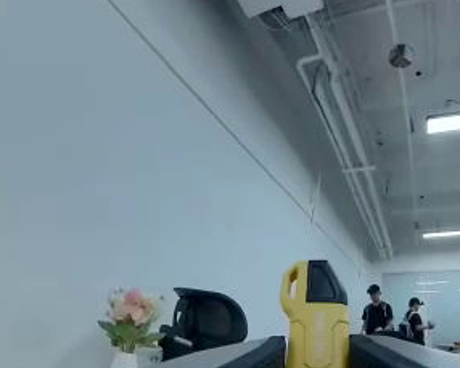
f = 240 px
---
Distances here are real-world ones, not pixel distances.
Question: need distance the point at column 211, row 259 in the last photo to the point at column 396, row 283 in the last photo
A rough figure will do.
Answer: 473 cm.

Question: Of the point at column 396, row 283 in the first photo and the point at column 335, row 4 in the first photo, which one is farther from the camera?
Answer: The point at column 396, row 283 in the first photo.

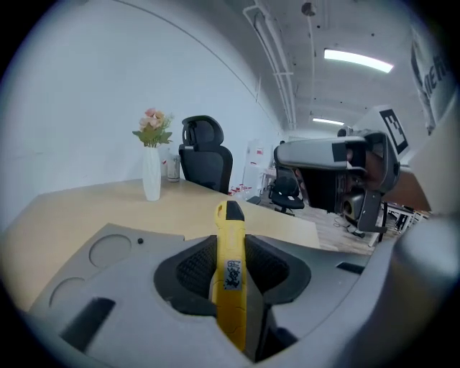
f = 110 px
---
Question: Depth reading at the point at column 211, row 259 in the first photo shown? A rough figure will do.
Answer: 132 cm.

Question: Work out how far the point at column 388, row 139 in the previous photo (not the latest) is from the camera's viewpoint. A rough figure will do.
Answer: 306 cm.

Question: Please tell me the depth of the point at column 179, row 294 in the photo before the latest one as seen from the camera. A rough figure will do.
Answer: 82 cm.

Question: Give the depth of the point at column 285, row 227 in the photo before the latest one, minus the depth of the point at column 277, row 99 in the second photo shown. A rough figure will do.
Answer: -85 cm.

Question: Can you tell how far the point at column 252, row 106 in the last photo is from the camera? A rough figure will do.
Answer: 176 cm.

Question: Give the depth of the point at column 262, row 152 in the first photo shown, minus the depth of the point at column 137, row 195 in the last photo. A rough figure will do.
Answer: 150 cm.

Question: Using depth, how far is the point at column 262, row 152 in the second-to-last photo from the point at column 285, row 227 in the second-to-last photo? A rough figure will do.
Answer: 66 cm.

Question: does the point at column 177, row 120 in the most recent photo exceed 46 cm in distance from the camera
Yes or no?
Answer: Yes.

